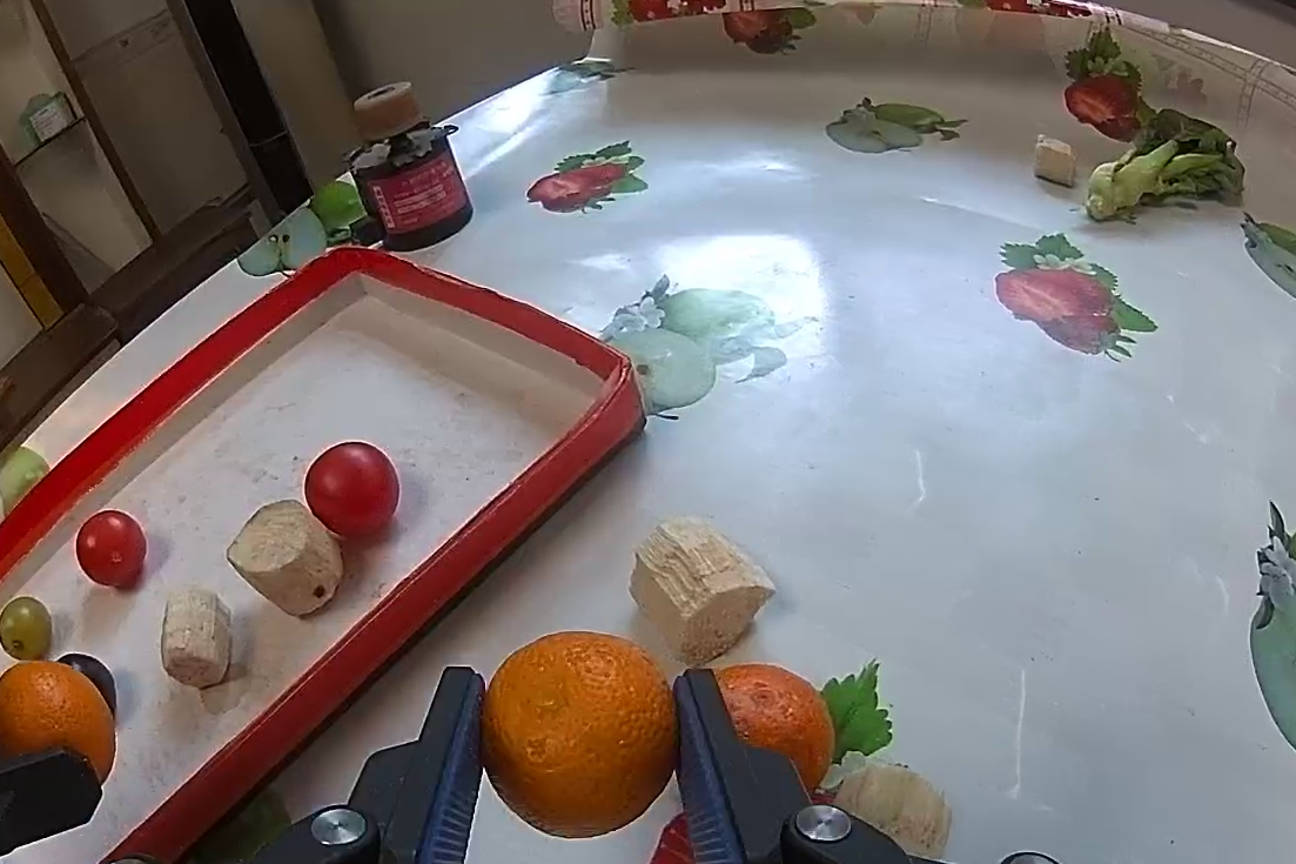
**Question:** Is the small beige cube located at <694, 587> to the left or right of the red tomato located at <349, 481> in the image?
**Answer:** right

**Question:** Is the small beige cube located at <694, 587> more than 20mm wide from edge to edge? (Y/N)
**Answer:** Y

